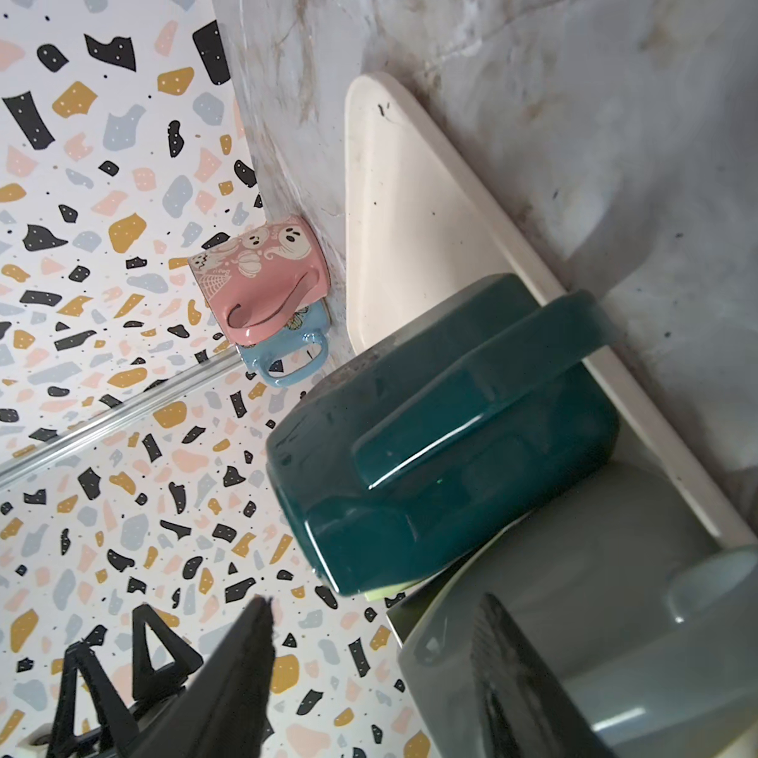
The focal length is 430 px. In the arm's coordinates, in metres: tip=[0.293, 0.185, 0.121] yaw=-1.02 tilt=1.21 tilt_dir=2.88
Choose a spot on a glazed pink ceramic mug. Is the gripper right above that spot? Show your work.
Glazed pink ceramic mug: at (261, 275)
Where the gripper would land: (713, 395)
Offset right in the picture ≈ -0.265 m
Offset up in the picture ≈ -0.226 m, after correcting for the viewing angle (in raw pixels, the point is above the landing spot)
Picture right, in the arm's axes = (cos(yaw), sin(yaw)) = (cos(-1.02), sin(-1.02)) = (0.523, -0.852)
Picture up, in the arm's axes = (-sin(yaw), cos(yaw)) = (0.852, 0.523)
Move = offset right × picture right + offset up × picture up = -0.265 × (0.523, -0.852) + (-0.226) × (0.852, 0.523) = (-0.331, 0.108) m
Target = tip + move = (0.293, 0.185) + (-0.331, 0.108) = (-0.038, 0.293) m
Length of the move = √((-0.331)² + 0.108²) = 0.348 m
Lined up (within 0.02 m)? 0.348 ≥ 0.02, so no
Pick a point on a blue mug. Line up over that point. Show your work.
Blue mug: at (303, 333)
Where the gripper would land: (713, 395)
Offset right in the picture ≈ -0.259 m
Offset up in the picture ≈ -0.340 m, after correcting for the viewing angle (in raw pixels, the point is above the landing spot)
Picture right, in the arm's axes = (cos(yaw), sin(yaw)) = (cos(-1.02), sin(-1.02)) = (0.523, -0.852)
Picture up, in the arm's axes = (-sin(yaw), cos(yaw)) = (0.852, 0.523)
Move = offset right × picture right + offset up × picture up = -0.259 × (0.523, -0.852) + (-0.340) × (0.852, 0.523) = (-0.425, 0.043) m
Target = tip + move = (0.293, 0.185) + (-0.425, 0.043) = (-0.132, 0.228) m
Length of the move = √((-0.425)² + 0.043²) = 0.427 m
Already lined up (within 0.02 m)? 0.427 ≥ 0.02, so no
